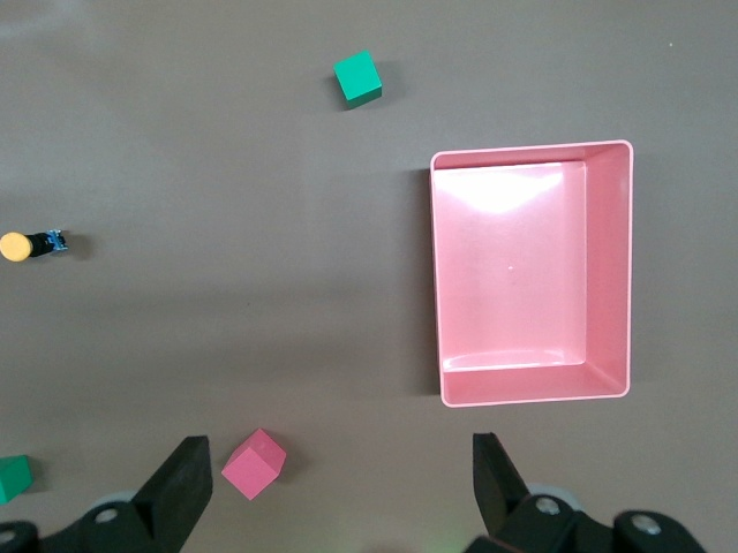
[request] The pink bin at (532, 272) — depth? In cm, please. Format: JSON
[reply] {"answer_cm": 64.8}
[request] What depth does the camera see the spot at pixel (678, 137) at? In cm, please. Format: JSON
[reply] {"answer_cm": 61.8}
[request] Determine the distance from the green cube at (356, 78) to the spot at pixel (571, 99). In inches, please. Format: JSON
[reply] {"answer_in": 11.8}
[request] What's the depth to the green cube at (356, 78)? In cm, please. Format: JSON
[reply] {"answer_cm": 56.8}
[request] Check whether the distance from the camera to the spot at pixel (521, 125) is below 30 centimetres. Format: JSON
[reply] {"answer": false}
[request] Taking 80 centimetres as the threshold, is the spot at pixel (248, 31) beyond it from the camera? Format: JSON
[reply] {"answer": false}
